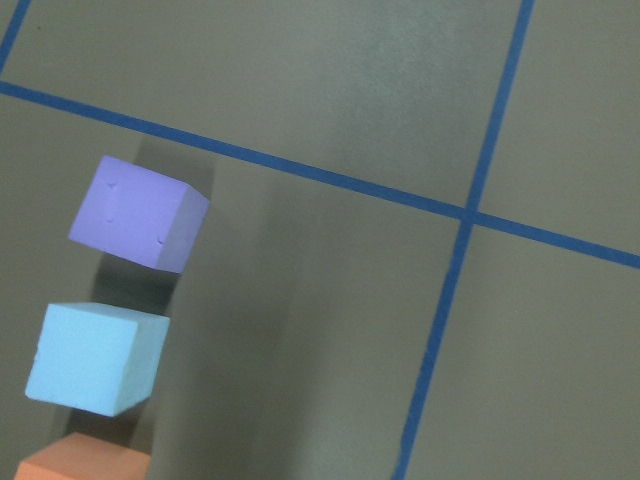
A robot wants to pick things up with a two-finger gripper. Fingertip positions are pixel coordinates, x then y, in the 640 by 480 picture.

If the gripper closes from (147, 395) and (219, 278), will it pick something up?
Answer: No

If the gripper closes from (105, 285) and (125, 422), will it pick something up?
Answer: Yes

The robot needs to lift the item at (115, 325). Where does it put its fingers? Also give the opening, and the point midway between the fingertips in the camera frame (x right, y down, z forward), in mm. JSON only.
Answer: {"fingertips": [[70, 409], [150, 296]], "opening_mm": 87, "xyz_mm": [-134, 73, 295]}

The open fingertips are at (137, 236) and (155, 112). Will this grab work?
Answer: No

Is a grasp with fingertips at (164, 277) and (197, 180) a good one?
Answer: Yes

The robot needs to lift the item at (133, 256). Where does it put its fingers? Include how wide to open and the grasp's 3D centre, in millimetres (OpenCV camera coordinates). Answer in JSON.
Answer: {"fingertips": [[135, 279], [154, 153]], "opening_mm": 86, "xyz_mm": [-118, -15, 310]}

